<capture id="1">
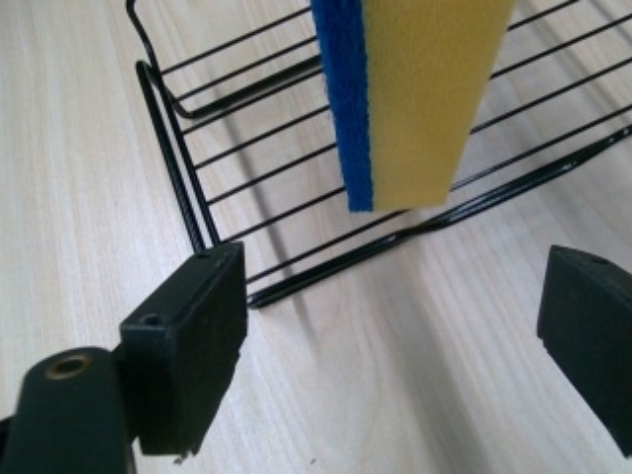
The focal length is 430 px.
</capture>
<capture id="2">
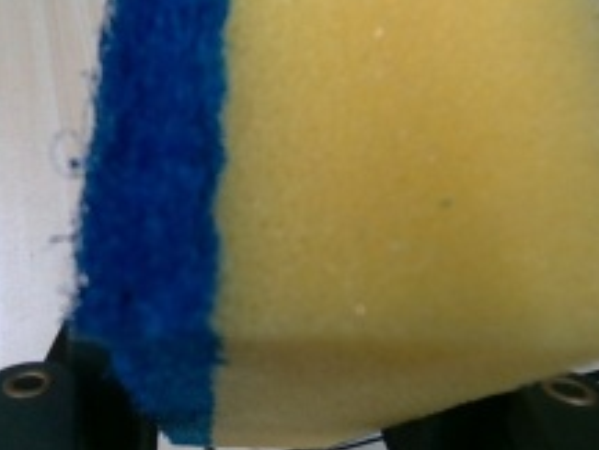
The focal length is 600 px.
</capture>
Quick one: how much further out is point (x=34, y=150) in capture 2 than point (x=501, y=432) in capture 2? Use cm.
16 centimeters
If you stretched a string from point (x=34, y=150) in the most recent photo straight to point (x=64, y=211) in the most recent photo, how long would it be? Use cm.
3 centimeters
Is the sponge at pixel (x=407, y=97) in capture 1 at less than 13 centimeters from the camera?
yes
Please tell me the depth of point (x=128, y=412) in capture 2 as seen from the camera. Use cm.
7 centimeters
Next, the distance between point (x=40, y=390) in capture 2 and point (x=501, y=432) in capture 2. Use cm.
5 centimeters
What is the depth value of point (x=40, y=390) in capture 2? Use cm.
7 centimeters
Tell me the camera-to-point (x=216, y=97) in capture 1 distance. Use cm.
23 centimeters
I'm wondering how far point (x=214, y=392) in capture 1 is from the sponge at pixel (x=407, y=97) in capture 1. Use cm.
7 centimeters
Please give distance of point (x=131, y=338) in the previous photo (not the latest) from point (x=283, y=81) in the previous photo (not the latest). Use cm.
18 centimeters
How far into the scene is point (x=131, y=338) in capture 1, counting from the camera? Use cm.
7 centimeters
